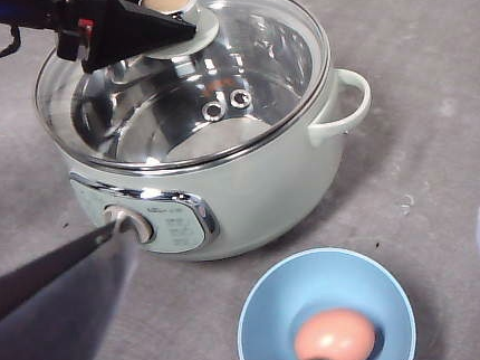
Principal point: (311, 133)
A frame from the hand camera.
> Express the location of the egg relative to the camera as a 3D vector in cm, with the axes being x right, y down, z forward.
(1.6, 14.3, 35.6)
